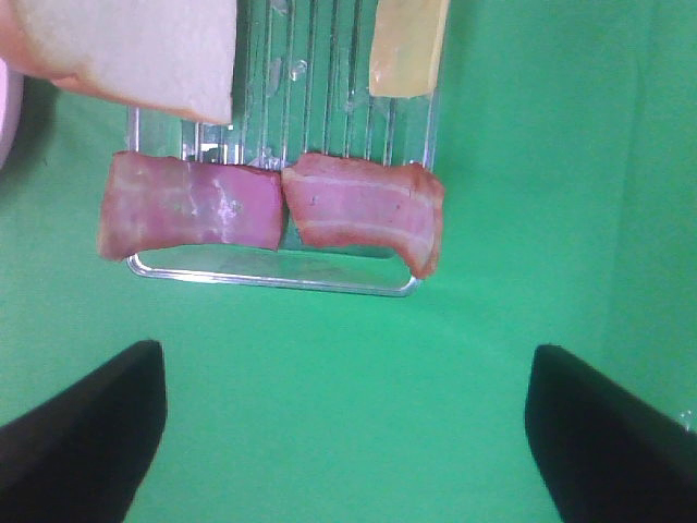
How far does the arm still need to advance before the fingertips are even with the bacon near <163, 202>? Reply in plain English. Something like 5.8 inches.
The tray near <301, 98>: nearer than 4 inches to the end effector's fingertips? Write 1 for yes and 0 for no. 0
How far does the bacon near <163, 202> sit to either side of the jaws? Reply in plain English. Roughly 3.3 inches to the left for the bacon near <163, 202>.
